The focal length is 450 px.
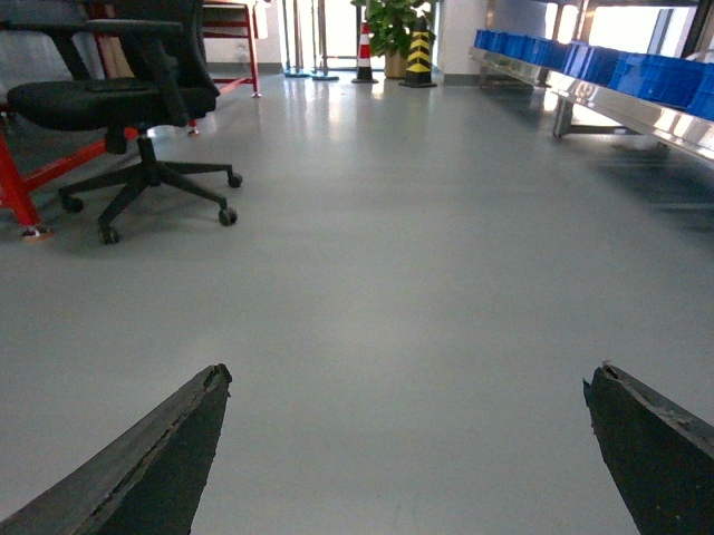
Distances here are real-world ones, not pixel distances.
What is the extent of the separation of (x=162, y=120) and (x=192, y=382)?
147.5cm

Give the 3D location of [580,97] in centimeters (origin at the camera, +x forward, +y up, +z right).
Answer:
(200.7, 81.6, 97.9)

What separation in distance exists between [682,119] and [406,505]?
56.55 inches

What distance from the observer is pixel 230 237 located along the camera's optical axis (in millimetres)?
1474

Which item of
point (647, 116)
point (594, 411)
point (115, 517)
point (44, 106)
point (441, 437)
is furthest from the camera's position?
point (647, 116)

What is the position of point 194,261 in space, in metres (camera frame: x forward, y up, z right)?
(1.339, 0.048, -0.508)

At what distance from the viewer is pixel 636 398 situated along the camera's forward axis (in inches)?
3.26

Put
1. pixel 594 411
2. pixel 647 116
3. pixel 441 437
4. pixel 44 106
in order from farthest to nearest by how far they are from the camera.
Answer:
pixel 647 116 → pixel 44 106 → pixel 441 437 → pixel 594 411

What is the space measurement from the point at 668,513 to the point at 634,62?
2047 mm

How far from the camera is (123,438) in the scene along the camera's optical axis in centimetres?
7.8

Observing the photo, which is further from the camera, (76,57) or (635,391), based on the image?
(76,57)

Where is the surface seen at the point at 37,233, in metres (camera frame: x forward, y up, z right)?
(1.475, 0.146, -1.084)

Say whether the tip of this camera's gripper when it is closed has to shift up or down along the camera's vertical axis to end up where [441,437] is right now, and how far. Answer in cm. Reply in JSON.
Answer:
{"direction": "down", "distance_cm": 26.3}

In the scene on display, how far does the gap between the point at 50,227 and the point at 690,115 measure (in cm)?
211.1

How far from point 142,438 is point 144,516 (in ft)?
0.04

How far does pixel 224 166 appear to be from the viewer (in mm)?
1854

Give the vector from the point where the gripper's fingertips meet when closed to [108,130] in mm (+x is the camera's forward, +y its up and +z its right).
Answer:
(1370, 509, -854)

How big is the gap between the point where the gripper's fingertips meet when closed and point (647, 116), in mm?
1845

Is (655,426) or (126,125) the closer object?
(655,426)

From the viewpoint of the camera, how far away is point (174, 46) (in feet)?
4.52

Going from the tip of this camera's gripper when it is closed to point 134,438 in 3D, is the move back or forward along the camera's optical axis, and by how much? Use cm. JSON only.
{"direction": "back", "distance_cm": 2.4}

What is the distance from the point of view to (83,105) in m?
1.21

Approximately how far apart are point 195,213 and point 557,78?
6.154 feet

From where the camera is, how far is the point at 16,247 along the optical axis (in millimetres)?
1411

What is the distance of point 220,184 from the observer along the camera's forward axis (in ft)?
6.25

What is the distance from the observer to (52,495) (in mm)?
66

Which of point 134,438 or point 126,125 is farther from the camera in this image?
point 126,125
